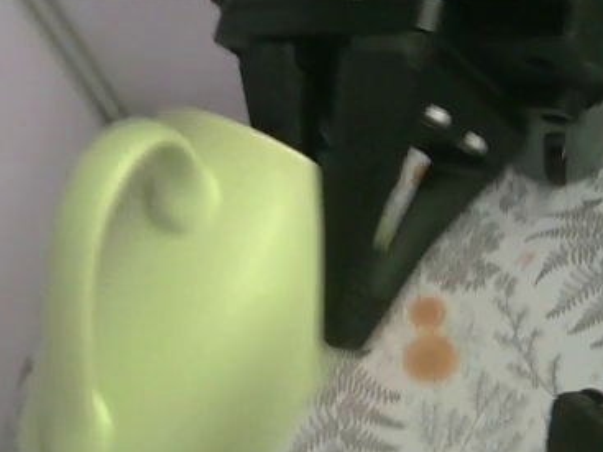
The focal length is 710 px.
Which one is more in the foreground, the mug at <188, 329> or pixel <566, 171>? mug at <188, 329>
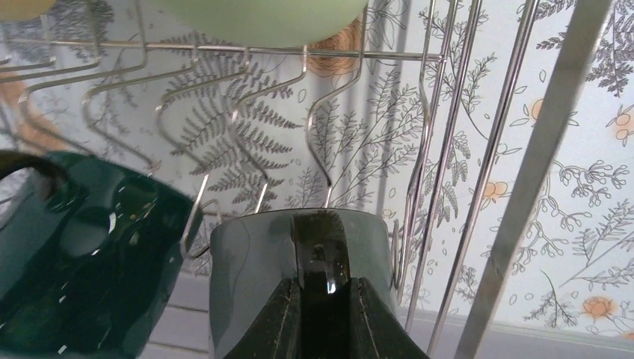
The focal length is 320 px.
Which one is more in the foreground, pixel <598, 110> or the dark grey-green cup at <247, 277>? dark grey-green cup at <247, 277>
